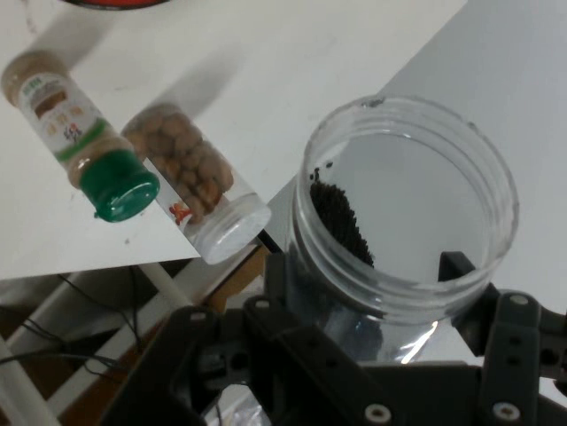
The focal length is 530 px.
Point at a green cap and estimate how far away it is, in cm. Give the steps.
Position in the image: (117, 182)
Opposite edges: (94, 162), (140, 210)
Size in pixels = sqrt((140 - 94)**2 + (210 - 162)**2) = 66 px
Real size ~ 3.6 cm
Depth = focal length * real size / size in pixels = 530 * 3.6 / 66 = 28.9 cm
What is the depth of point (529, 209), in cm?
83.3
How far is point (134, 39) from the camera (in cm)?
34.7
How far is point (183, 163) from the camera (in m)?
0.403
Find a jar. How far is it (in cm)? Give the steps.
Position in the image: (99, 160)
Opposite edges: (14, 59), (139, 210)
Size in pixels = sqrt((139 - 14)**2 + (210 - 59)**2) = 196 px
Real size ~ 10.6 cm
Depth = focal length * real size / size in pixels = 530 * 10.6 / 196 = 28.7 cm
